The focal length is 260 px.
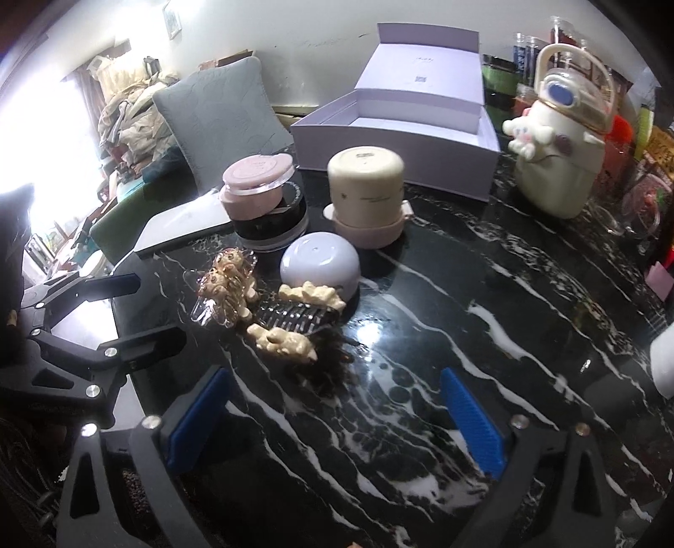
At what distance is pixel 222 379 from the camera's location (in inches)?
3.93

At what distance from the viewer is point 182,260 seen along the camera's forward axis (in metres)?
0.222

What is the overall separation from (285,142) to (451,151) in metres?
0.853

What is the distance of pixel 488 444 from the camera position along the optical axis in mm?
63

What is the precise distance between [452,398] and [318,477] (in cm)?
8.0

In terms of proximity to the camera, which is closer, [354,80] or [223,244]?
[223,244]

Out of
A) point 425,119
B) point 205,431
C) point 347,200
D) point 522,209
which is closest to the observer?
point 205,431

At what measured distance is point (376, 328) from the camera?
16.0 centimetres

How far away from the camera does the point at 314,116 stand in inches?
10.95

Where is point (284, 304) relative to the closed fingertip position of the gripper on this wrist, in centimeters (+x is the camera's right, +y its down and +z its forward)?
(-2.8, -3.0, 0.8)

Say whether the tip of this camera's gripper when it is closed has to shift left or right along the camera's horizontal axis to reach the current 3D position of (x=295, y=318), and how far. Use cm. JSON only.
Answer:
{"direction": "left", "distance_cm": 2.0}

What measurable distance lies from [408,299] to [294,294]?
0.078 metres

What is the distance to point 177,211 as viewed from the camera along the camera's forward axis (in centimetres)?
26.7

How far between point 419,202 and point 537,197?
5.39 inches

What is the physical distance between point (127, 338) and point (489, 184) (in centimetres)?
30.8

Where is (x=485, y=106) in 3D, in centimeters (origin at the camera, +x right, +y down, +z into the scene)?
(27.9, -34.5, 32.6)

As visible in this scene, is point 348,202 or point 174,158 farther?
point 174,158

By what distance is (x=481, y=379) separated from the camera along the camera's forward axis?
0.130 metres

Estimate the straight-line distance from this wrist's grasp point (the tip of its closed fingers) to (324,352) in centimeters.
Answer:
2.6

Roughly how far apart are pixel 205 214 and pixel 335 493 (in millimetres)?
276

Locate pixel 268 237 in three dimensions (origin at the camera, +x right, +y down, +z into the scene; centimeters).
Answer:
(-5.2, -4.2, 19.6)

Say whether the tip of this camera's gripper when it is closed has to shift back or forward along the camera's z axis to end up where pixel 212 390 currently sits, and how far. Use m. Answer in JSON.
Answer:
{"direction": "back", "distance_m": 0.039}

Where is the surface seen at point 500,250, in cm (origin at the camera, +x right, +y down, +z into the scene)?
(14.0, -3.5, 18.5)

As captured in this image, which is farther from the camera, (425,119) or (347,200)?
(425,119)

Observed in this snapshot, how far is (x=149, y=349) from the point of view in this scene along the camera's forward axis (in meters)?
0.105

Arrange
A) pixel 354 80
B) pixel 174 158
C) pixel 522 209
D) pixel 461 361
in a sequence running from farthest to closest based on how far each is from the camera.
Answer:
pixel 174 158 → pixel 354 80 → pixel 522 209 → pixel 461 361

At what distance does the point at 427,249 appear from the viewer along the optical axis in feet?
0.634
